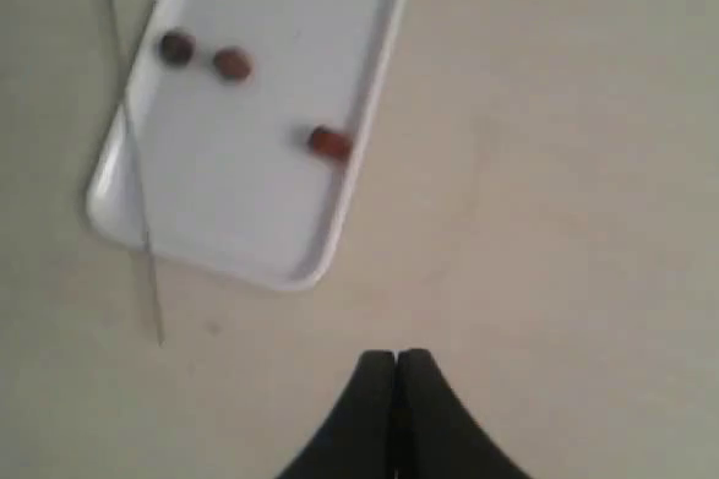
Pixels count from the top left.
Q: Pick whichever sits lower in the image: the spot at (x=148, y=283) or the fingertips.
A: The fingertips.
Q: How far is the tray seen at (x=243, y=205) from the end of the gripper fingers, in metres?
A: Approximately 0.322 m.
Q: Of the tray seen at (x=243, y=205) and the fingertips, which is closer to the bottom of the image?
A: The fingertips.
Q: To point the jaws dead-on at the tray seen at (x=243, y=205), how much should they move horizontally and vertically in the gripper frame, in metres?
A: Left by 0.101 m, down by 0.059 m.
